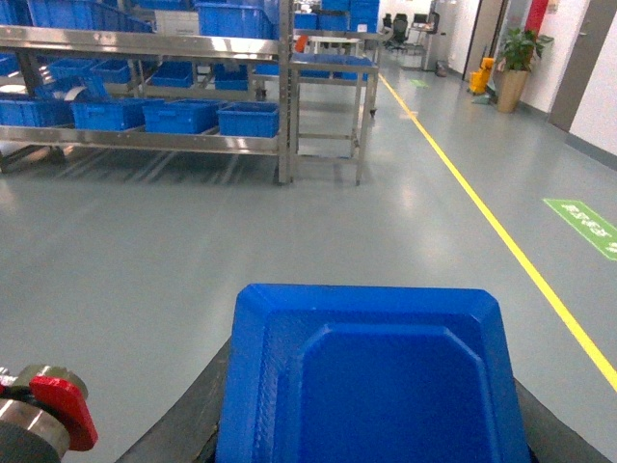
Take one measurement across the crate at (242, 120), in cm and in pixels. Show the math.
Actual size ≈ 36.1 cm
Opposite edges: (219, 120), (278, 120)
Apparent size = 278 - 219 = 59 px
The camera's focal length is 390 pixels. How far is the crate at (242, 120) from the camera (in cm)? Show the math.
Depth = focal length * actual size / apparent size = 390 * 36.1 / 59 = 238.6 cm
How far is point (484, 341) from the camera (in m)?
0.064
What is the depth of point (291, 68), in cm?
235.9
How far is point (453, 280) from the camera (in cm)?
186.0
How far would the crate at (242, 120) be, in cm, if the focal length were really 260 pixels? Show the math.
Depth = focal length * actual size / apparent size = 260 * 36.1 / 59 = 159.1 cm
